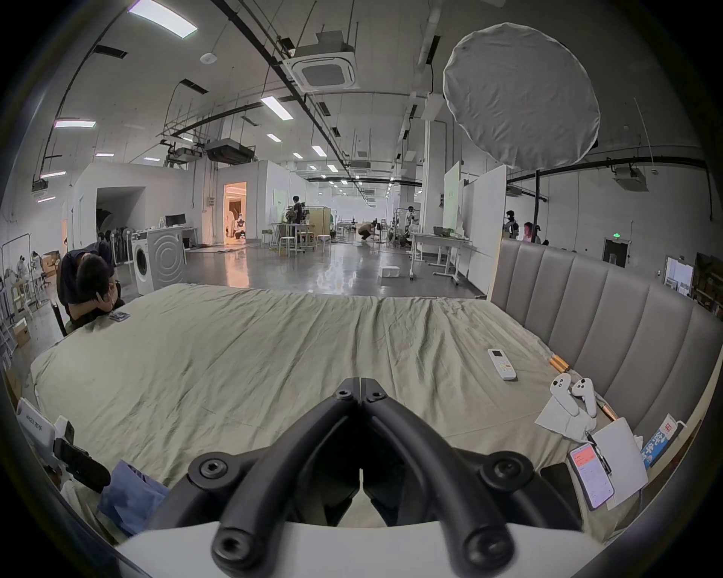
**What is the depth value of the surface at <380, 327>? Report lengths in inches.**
29 inches

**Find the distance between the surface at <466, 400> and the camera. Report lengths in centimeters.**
40 centimeters

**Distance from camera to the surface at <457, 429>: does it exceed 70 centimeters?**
Nope

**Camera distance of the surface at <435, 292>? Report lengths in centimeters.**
282 centimeters

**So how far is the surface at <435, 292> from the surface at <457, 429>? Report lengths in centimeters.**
263 centimeters

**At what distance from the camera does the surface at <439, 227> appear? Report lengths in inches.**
142 inches

